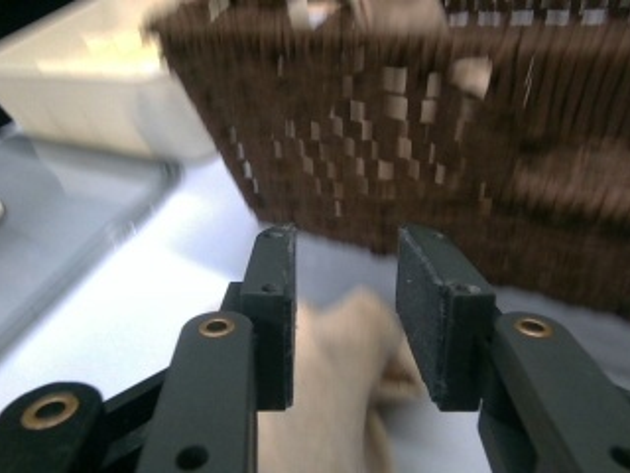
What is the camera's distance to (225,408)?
5.3 cm

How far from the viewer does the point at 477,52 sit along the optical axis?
0.11 metres

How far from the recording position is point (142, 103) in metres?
0.29

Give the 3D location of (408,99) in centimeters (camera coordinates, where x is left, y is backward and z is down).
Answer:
(-3.0, -13.5, -4.3)

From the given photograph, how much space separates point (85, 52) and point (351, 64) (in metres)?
0.47

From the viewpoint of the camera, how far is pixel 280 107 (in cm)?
17.3

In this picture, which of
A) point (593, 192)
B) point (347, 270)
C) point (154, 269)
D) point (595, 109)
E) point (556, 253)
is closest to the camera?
point (595, 109)

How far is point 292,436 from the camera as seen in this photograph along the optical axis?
12.1 centimetres

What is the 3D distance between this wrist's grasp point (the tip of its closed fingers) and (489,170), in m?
0.06

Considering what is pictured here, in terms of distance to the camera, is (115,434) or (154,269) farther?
(154,269)

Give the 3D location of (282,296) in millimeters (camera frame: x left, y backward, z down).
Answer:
(6, -73, 10)

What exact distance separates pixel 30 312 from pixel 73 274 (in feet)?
0.10

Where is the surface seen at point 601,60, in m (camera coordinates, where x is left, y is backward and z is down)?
(-0.065, -0.096, -0.040)

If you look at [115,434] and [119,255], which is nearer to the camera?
[115,434]

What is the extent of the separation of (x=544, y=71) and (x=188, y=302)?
7.52 inches

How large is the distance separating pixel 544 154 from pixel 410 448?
0.11 meters

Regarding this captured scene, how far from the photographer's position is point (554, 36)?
10.1 centimetres

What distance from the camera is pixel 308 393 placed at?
0.404 feet

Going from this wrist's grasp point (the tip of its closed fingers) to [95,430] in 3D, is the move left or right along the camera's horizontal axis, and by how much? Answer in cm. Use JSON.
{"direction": "left", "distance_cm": 3.7}

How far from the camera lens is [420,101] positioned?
0.435ft

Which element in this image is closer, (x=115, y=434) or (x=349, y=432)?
(x=115, y=434)

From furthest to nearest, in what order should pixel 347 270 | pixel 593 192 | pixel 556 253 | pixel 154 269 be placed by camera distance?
1. pixel 154 269
2. pixel 347 270
3. pixel 556 253
4. pixel 593 192

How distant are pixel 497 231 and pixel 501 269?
2.0cm

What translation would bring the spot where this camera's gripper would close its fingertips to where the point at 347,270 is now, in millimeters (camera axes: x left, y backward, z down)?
(-8, -104, 9)

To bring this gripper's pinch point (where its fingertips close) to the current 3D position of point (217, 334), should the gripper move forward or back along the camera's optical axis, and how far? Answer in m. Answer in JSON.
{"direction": "back", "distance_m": 0.044}

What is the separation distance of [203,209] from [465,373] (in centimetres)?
23.4

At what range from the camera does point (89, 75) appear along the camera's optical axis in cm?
29.4
